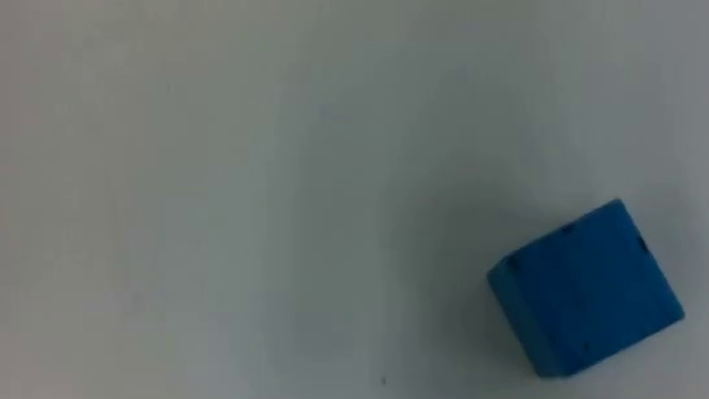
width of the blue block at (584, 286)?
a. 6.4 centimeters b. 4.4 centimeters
a
